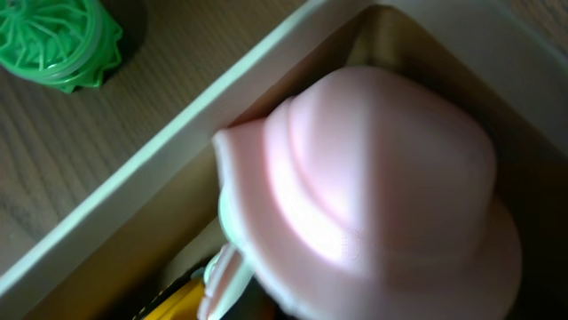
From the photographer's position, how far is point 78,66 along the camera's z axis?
12.9cm

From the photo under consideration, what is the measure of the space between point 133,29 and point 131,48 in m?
0.01

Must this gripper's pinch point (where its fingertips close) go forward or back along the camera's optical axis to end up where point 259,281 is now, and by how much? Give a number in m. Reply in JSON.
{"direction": "back", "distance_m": 0.025}

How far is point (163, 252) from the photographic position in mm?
139

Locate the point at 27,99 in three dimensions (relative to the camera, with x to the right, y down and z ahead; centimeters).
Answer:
(-13.5, -3.2, 15.1)

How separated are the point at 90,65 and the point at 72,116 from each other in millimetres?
34

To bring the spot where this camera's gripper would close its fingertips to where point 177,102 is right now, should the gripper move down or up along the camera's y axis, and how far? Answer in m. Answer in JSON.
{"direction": "up", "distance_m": 0.064}

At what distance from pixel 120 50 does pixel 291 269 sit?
147mm

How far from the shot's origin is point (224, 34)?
0.15 metres

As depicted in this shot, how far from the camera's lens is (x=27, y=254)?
142mm

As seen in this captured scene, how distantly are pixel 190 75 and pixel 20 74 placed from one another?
0.07m

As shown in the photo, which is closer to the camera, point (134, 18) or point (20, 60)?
point (20, 60)

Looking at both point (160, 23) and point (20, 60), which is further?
point (160, 23)

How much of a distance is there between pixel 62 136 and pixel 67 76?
0.04 metres

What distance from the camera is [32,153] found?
149 mm

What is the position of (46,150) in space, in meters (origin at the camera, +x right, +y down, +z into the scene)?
(-0.122, -0.004, 0.148)

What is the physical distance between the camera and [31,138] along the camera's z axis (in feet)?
0.49

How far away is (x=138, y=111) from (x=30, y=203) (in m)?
0.07

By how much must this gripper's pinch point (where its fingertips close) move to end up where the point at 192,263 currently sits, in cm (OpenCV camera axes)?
(-4.3, 1.6, 4.5)

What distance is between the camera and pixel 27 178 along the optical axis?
0.15 metres

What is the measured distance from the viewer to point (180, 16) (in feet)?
0.50

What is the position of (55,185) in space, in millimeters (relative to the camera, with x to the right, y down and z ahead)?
(-116, 14, 146)

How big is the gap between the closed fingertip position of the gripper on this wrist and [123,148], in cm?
10.4

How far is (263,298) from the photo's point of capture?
64 mm
